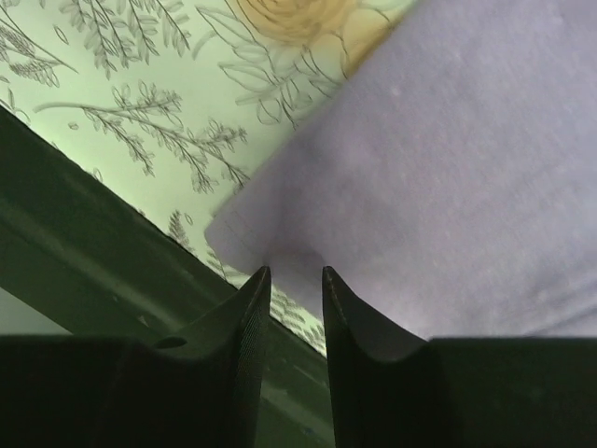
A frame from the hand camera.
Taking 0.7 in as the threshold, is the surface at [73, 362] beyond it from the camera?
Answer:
Yes
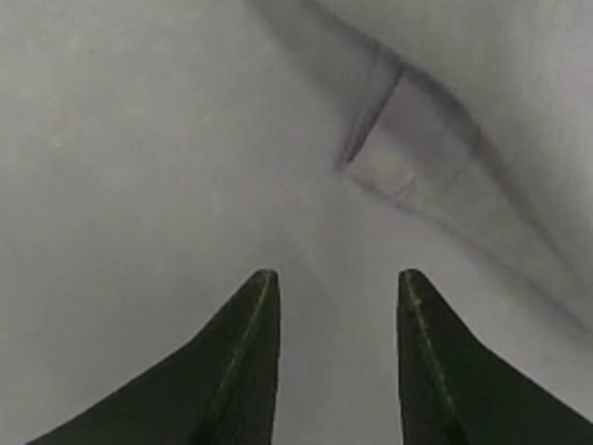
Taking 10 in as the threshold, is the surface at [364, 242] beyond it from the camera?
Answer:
No
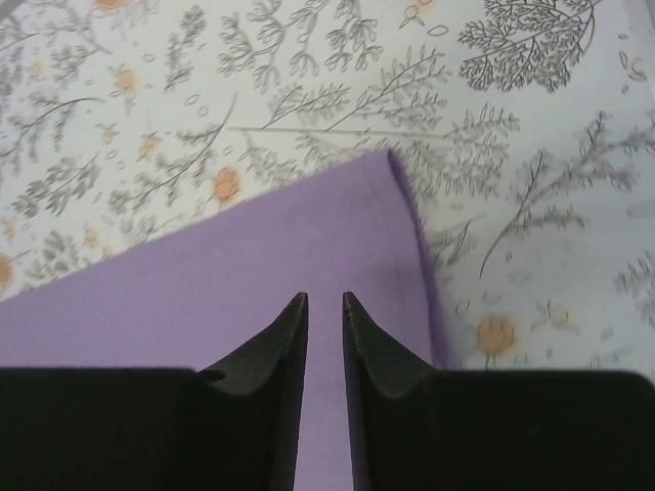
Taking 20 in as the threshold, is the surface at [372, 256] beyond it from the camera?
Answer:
No
